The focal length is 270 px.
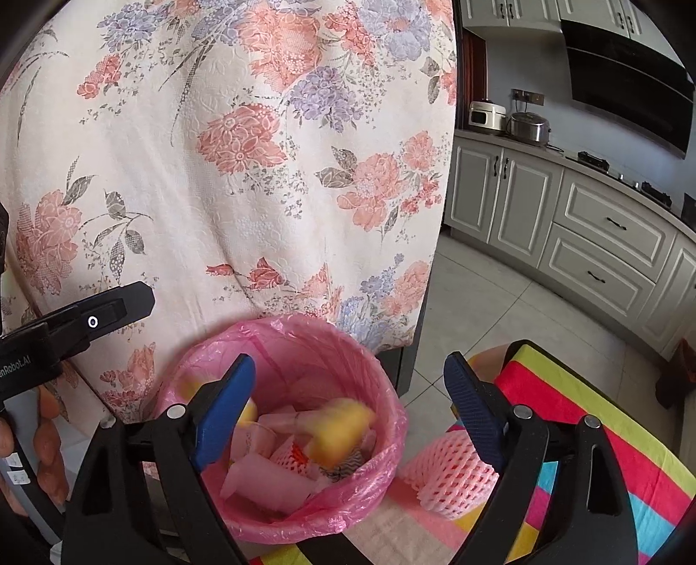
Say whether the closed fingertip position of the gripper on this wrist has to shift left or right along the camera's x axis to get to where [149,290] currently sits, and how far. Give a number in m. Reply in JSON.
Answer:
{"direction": "left", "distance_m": 0.104}

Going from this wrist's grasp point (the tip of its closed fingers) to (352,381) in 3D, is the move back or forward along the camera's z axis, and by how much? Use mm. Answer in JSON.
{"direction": "forward", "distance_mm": 177}

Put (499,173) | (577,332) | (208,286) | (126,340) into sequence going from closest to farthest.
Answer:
(126,340), (208,286), (577,332), (499,173)

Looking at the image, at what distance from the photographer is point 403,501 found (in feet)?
0.643

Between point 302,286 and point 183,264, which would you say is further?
point 302,286

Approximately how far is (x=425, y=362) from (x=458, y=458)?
924mm

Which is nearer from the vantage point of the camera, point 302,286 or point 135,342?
point 135,342

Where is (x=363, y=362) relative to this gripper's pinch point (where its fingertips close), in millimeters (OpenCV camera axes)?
(13, 40, 135)

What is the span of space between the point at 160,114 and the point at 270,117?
0.111 m

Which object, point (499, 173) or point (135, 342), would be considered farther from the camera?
point (499, 173)

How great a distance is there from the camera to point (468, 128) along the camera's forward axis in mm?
1445

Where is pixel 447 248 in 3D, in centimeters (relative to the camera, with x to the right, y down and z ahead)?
(67.5, -26.8, 175.4)

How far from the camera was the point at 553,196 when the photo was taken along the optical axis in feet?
3.507

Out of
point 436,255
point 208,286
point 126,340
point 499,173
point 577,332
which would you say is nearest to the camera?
point 126,340

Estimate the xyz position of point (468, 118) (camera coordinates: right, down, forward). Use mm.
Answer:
(796, -1125, 1405)

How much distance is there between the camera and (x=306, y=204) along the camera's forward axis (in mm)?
278

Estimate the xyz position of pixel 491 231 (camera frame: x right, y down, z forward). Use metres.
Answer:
(0.907, -0.358, 1.522)

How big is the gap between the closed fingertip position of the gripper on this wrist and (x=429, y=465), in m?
0.151

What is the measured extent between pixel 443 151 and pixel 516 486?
1.500 feet

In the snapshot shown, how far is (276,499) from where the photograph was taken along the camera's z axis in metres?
0.220

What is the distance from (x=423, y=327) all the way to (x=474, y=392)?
1173 millimetres

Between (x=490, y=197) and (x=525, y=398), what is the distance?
1.493 meters

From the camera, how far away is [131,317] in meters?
0.100

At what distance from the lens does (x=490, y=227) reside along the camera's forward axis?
1.517 m

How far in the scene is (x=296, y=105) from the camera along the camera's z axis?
23.5cm

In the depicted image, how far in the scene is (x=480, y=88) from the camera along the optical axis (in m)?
1.452

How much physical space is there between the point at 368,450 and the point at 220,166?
340 millimetres
